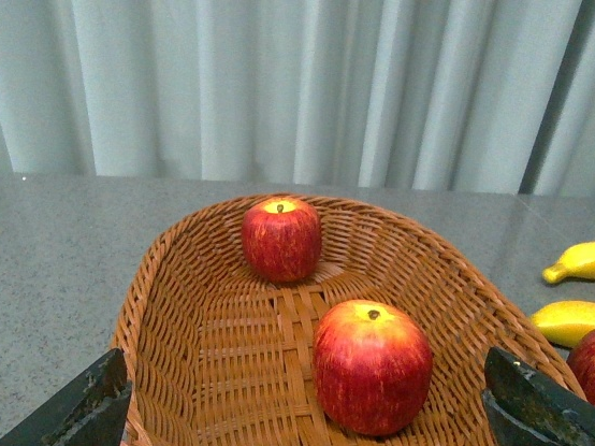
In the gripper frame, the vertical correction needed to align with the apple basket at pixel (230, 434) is 0.137 m down.
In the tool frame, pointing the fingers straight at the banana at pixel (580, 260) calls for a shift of 0.305 m to the right and 0.135 m down.
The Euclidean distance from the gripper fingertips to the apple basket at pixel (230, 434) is 0.163 m.
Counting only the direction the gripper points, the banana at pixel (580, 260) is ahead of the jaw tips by 0.283 m.
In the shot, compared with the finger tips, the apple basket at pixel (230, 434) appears lower.
